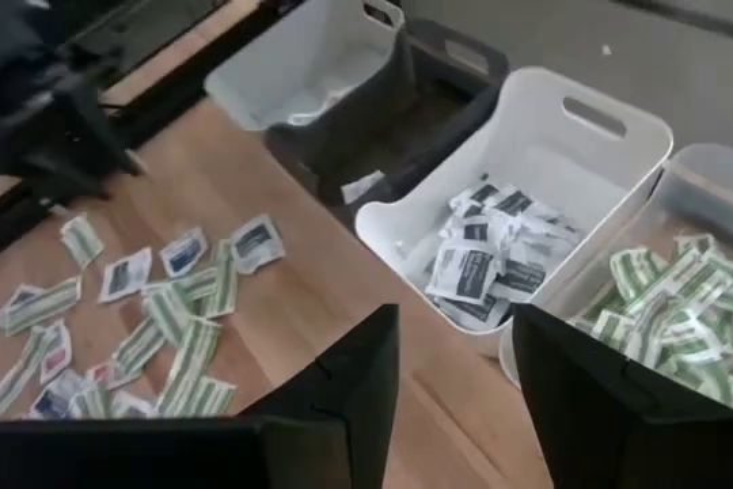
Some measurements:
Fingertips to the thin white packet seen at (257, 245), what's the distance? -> About 14.2 inches straight-line.
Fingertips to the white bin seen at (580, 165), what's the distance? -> About 12.1 inches straight-line.
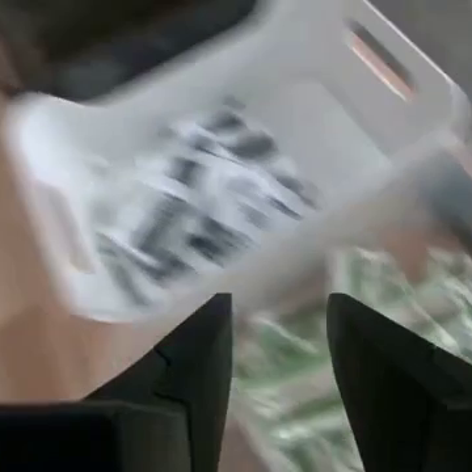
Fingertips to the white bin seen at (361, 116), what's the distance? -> About 7.7 inches straight-line.
